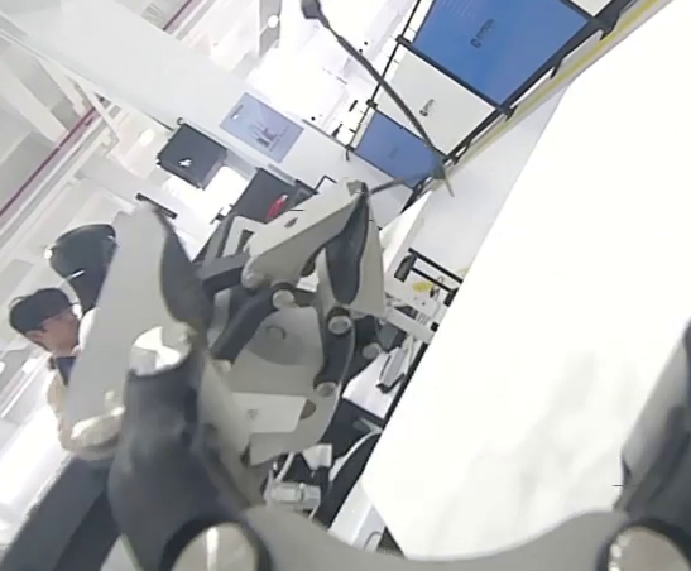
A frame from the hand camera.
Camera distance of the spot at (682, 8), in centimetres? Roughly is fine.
About 47 cm
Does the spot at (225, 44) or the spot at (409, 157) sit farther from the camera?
The spot at (225, 44)
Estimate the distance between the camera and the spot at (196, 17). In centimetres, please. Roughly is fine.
About 749 cm
